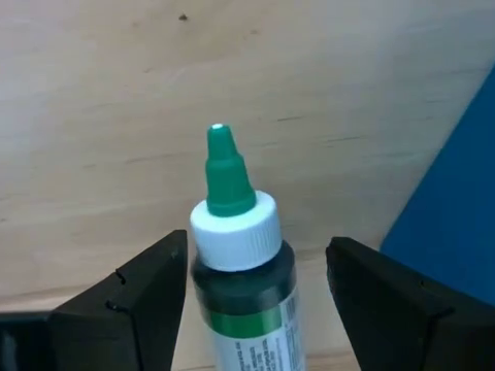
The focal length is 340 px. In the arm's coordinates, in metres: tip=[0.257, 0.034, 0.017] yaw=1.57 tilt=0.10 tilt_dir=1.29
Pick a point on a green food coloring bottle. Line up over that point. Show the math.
Green food coloring bottle: pixel (243, 300)
Where the gripper would land: (261, 246)
Offset right in the picture ≈ -0.008 m
Offset up in the picture ≈ -0.003 m
Picture right, in the arm's axes = (cos(yaw), sin(yaw)) = (cos(1.57), sin(1.57)) = (0.001, 1.000)
Picture up, in the arm's axes = (-sin(yaw), cos(yaw)) = (-1.000, 0.001)
Move = offset right × picture right + offset up × picture up = -0.008 × (0.001, 1.000) + (-0.003) × (-1.000, 0.001) = (0.003, -0.008) m
New position = tip + move = (0.257, 0.034) + (0.003, -0.008) = (0.260, 0.026) m
Distance to move = √(0.003² + (-0.008)²) = 0.009 m
Already lined up (within 0.02 m)? 0.009 < 0.02, so yes
